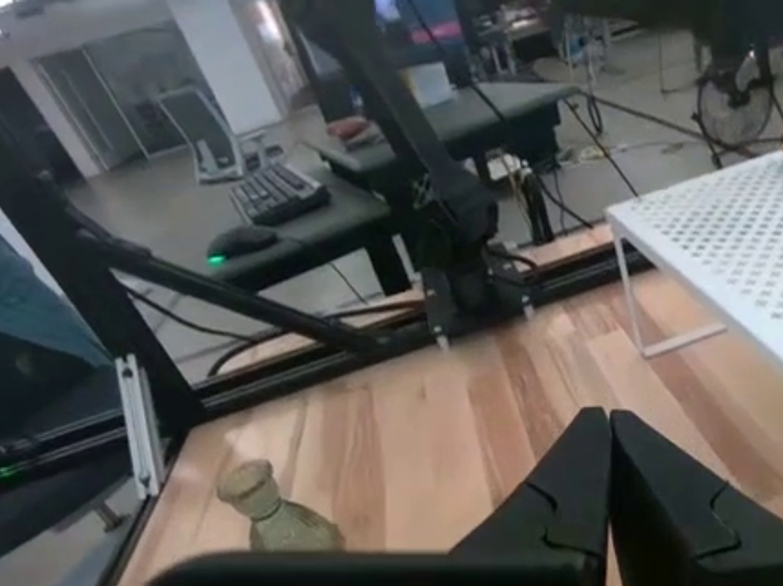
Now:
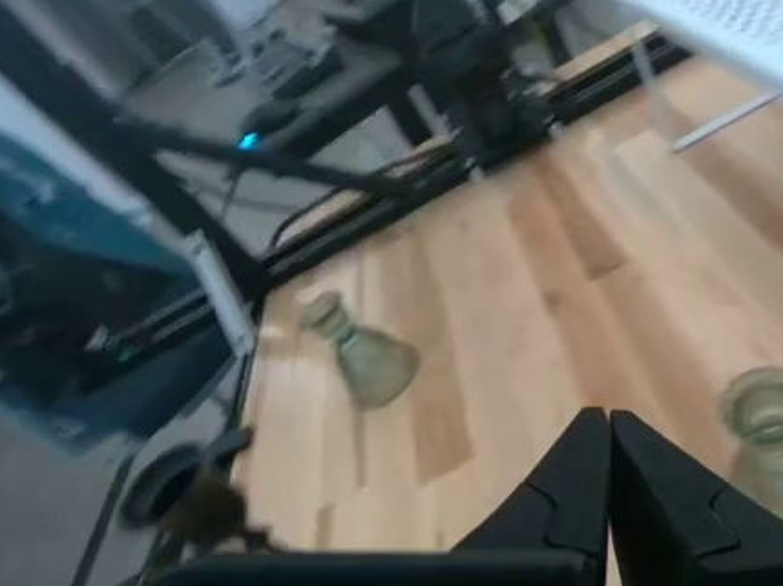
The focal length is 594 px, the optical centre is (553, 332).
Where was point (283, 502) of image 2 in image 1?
out of view
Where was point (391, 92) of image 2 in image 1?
[372, 237]
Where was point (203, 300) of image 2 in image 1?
[118, 422]
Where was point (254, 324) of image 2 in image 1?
[167, 463]
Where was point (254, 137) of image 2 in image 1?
[223, 258]
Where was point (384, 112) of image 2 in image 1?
[361, 254]
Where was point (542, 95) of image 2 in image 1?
[520, 273]
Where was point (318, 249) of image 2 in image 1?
[261, 388]
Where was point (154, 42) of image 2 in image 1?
[152, 133]
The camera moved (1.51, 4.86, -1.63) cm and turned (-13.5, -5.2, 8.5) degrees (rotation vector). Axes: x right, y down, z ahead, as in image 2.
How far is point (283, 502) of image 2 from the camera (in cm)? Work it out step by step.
Same point in image 1: out of view, so can't triangulate
Depth by eye ≈ 47.0 cm
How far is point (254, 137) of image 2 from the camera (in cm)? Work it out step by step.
Same point in image 1: (223, 258)
Lens distortion: small
Without the rotation = (223, 258) rotated by (13.5, 5.2, -8.5) degrees = (259, 164)
Disparity in y = 164 − 137 = 27 px
Pixels from centre = 164 − 332 = -168 px
Depth = (focal length × move down − pixels from centre × move ahead) ÷ disparity = (594 × 4.86 − (-168) × (-1.63)) ÷ 27 = (2886.84 − 273.84) ÷ 27 = 2613 ÷ 27 = 96.8 cm
